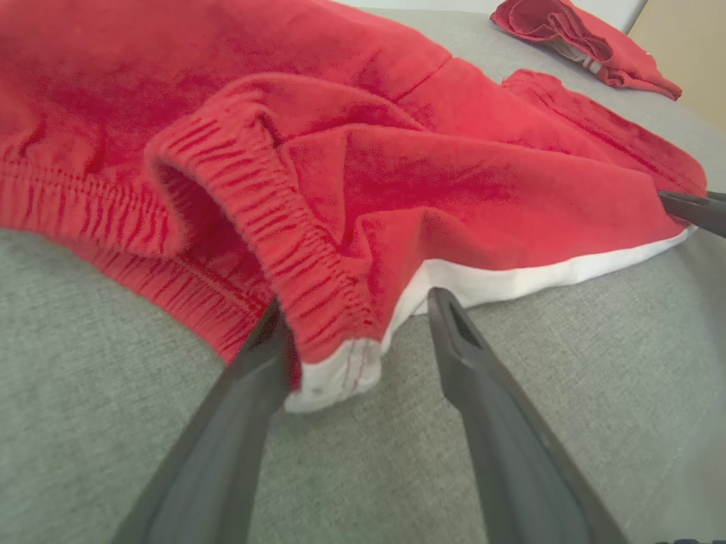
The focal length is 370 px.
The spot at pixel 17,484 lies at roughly 3 inches from the camera.
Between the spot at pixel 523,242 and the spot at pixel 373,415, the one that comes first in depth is the spot at pixel 373,415.
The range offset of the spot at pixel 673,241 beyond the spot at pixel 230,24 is 4 inches.
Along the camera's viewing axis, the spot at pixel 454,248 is 5 inches out.
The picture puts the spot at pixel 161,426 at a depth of 4 inches.
